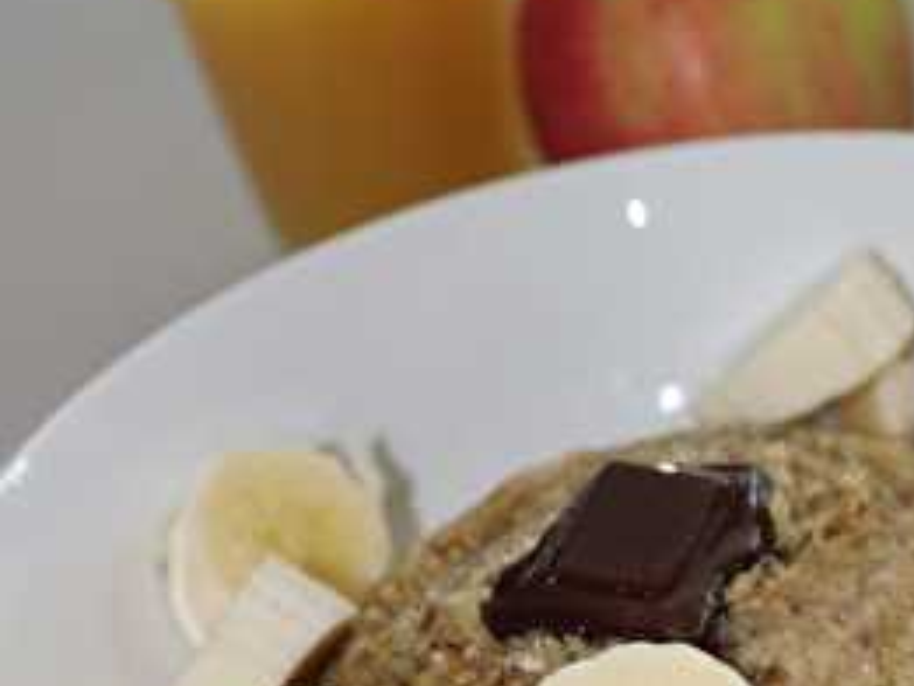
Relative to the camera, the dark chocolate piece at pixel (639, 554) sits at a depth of 42.3 cm.
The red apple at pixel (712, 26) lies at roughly 56.8 cm from the camera.
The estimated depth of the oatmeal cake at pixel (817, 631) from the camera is 42.6 cm.
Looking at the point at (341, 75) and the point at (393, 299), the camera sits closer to the point at (393, 299).
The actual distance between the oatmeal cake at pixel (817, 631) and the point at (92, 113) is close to 32.3 cm.
